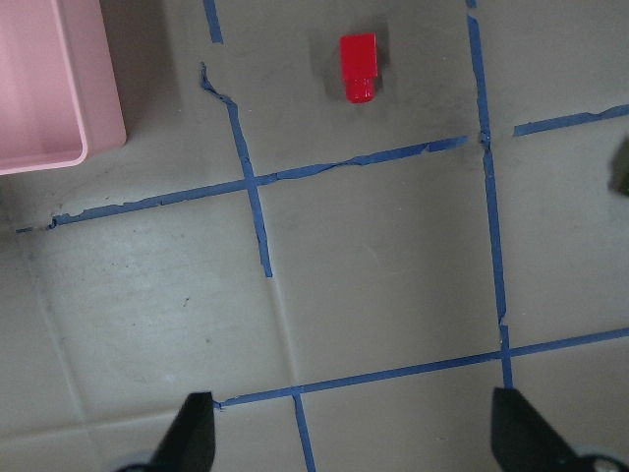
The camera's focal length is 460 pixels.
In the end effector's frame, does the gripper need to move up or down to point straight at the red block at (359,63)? In the gripper's own frame, pointing straight at the red block at (359,63) requires the gripper to move up.
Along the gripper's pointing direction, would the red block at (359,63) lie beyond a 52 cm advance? no
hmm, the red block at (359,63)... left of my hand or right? To reach the red block at (359,63), the hand has to go right.
